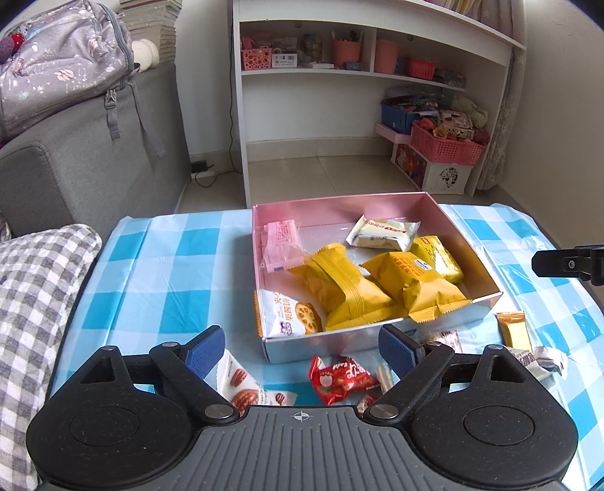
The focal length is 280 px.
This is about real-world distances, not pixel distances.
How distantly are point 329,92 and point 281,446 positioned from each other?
1293 millimetres

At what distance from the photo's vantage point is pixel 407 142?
1.081m

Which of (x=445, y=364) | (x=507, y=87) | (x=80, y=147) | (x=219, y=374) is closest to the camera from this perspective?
(x=445, y=364)

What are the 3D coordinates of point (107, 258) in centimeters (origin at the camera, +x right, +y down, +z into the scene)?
(-28.0, -0.4, 33.4)

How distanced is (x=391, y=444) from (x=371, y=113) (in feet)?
4.537

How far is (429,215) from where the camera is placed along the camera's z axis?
1.234 feet

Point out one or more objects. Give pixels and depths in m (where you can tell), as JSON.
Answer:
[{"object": "white nut packet", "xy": [242, 385], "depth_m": 0.189}, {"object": "pink box", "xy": [340, 206], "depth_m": 0.377}, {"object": "white biscuit packet", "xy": [289, 315], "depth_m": 0.246}, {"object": "grey sofa", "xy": [87, 159], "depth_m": 0.349}, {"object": "silver backpack", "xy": [57, 64]}, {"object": "checked cushion", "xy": [34, 287]}]

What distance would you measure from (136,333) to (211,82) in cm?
103.3

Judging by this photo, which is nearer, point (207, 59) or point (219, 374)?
point (219, 374)

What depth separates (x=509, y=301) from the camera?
0.968 feet

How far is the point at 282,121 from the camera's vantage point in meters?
1.141

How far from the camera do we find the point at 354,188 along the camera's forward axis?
3.585ft

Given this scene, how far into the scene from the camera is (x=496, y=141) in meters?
0.882

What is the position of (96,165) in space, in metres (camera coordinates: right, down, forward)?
(-0.366, -0.170, 0.382)

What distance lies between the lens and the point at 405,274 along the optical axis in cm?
25.8

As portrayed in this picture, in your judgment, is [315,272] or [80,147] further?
[80,147]

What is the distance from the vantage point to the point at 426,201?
38.0 cm

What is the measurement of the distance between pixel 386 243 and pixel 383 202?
78 mm
